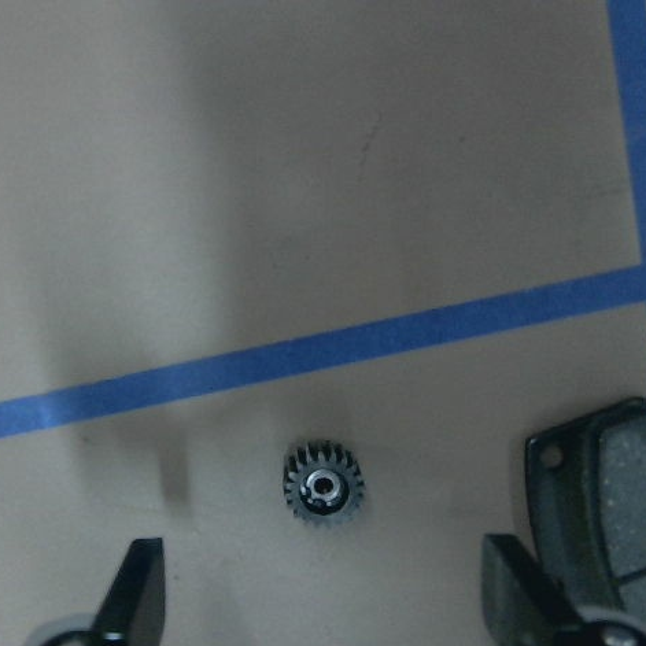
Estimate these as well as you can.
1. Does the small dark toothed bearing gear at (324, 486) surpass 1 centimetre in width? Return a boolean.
True
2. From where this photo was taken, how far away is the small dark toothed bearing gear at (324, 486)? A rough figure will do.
7 inches
